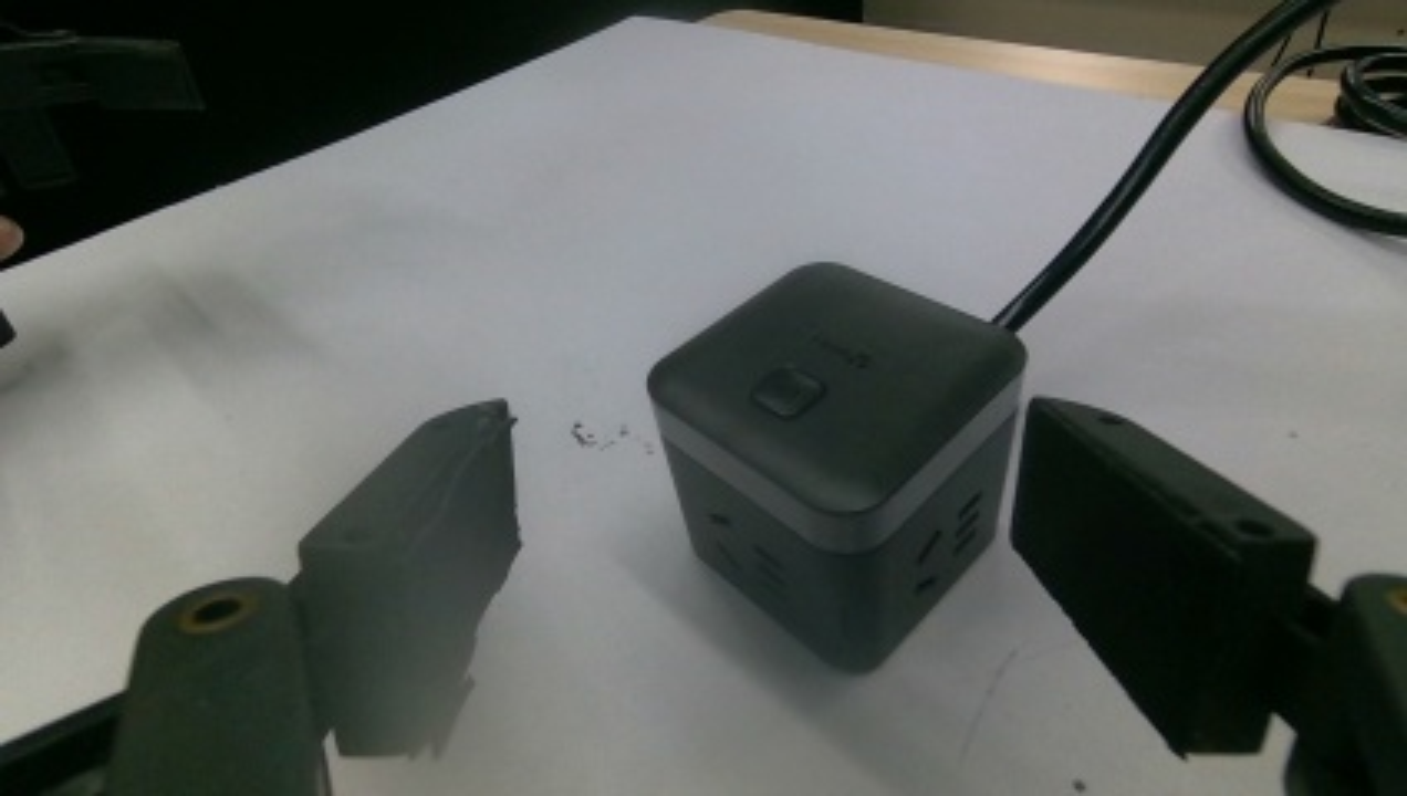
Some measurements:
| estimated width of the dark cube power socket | 8.0 centimeters |
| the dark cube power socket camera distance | 12.6 centimeters |
